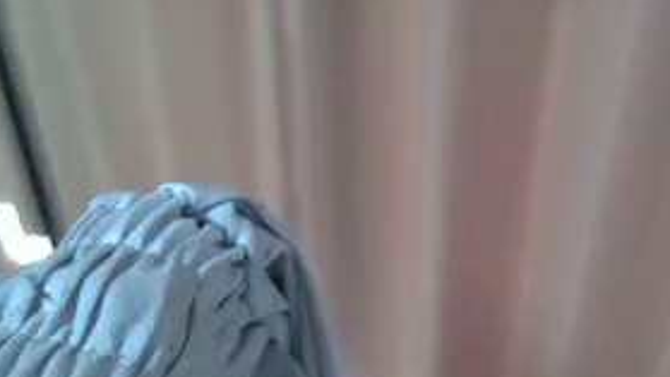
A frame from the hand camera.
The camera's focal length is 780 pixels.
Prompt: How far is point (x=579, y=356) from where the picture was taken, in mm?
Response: Looks like 853 millimetres.

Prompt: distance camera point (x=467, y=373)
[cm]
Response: Around 100.0 centimetres.

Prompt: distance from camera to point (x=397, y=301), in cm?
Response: Maybe 96.8 centimetres.

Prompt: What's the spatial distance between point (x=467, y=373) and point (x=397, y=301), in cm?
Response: Straight line: 14.3 centimetres.

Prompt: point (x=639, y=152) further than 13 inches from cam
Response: yes

